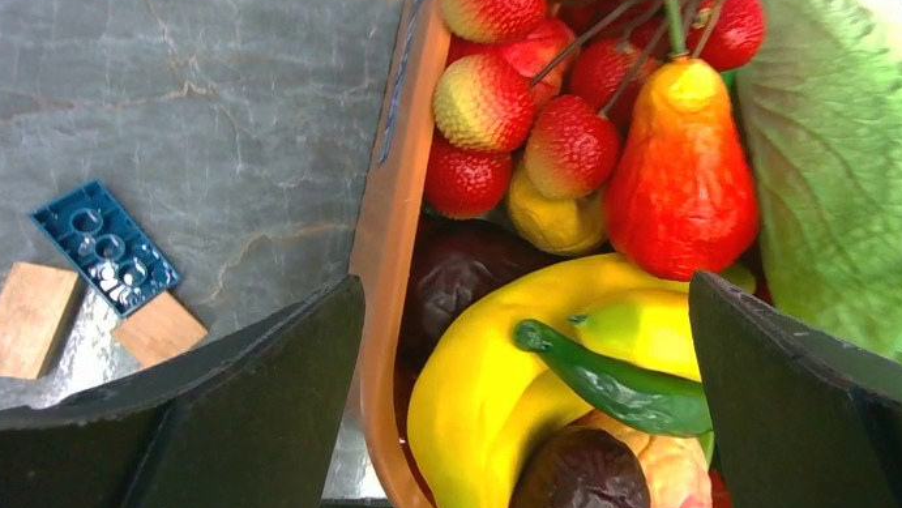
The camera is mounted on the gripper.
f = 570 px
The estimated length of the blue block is 65 mm.
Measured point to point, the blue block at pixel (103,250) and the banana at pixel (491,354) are 224 mm apart.
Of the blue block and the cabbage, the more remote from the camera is the blue block.
